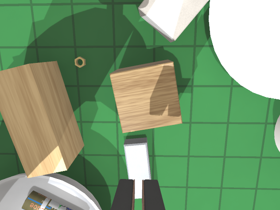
depth at the cube at (x=146, y=96) (cm):
17
the block at (x=39, y=117)/the nut at (x=77, y=63) closer to camera:
block
the surface at (x=214, y=191) distance to camera (cm):
25
the surface at (x=153, y=95) or the surface at (x=277, y=108) in front:
surface at (x=153, y=95)
measured depth of the surface at (x=32, y=28) (cm):
21
the surface at (x=75, y=182) range from camera (cm):
21
depth of the surface at (x=215, y=164) (cm):
24
